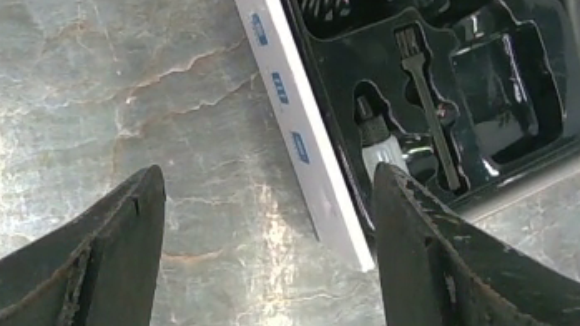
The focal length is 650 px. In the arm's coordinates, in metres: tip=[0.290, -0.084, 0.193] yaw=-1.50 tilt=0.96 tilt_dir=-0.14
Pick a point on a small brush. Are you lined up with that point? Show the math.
Small brush: pixel (407, 39)
Where the gripper would land if lowered straight down: (171, 153)
Error right in the picture ≈ 0.104 m
Error up in the picture ≈ 0.054 m
Picture right, in the arm's axes = (cos(yaw), sin(yaw)) = (cos(-1.50), sin(-1.50)) = (0.071, -0.997)
Picture up, in the arm's axes = (-sin(yaw), cos(yaw)) = (0.997, 0.071)
Move = error right × picture right + error up × picture up = 0.104 × (0.071, -0.997) + 0.054 × (0.997, 0.071) = (0.061, -0.100) m
Target = tip + move = (0.290, -0.084) + (0.061, -0.100) = (0.351, -0.184) m
Length of the move = √(0.061² + (-0.100)²) = 0.117 m
Lined up (within 0.02 m)? 0.117 ≥ 0.02, so no
